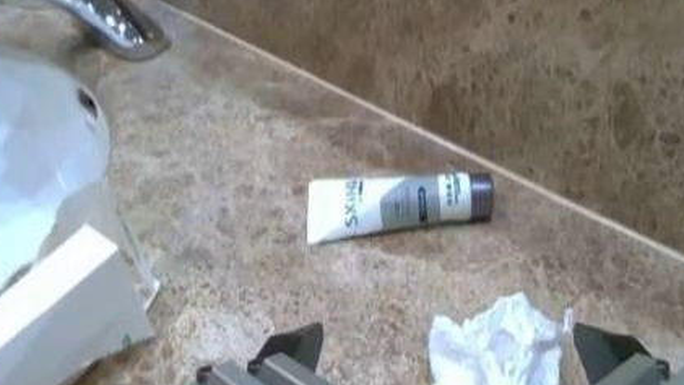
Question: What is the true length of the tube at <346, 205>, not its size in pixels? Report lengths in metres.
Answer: I'd say 0.115 m.

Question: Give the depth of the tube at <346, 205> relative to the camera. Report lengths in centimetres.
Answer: Looks like 32.6 cm.

